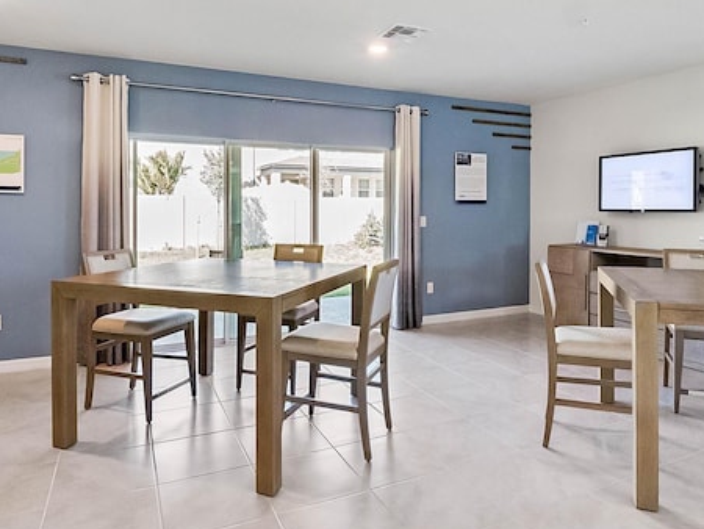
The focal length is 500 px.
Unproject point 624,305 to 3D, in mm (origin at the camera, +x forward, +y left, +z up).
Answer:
(2325, -1240, -182)

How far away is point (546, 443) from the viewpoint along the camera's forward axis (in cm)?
262

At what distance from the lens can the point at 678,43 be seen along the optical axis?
140 inches

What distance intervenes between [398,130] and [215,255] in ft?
7.15

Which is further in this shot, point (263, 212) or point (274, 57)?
point (263, 212)

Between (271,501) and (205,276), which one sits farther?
(205,276)

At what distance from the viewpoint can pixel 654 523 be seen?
79.1 inches

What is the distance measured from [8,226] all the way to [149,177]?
3.54 ft

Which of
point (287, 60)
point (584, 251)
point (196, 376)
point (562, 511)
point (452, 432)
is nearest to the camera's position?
point (562, 511)

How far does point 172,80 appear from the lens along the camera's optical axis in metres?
4.14

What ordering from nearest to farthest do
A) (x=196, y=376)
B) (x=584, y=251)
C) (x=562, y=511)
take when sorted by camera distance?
1. (x=562, y=511)
2. (x=196, y=376)
3. (x=584, y=251)

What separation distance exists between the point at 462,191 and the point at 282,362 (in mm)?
3763

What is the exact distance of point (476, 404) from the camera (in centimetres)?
321

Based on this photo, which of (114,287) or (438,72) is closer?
(114,287)

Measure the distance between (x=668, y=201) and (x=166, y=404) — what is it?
4.30 meters

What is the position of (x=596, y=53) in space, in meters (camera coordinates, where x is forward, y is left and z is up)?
(3.83, -1.91, 1.65)

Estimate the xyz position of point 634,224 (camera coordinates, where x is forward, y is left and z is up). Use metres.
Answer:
(4.83, -2.70, 0.39)

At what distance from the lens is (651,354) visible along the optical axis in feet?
6.88

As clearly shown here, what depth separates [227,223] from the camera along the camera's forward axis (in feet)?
14.9

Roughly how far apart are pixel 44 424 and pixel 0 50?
2.71 meters

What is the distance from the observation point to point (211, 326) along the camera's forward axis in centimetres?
368

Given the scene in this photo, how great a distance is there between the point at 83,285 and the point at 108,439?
33.3 inches

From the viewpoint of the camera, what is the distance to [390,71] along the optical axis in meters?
4.35
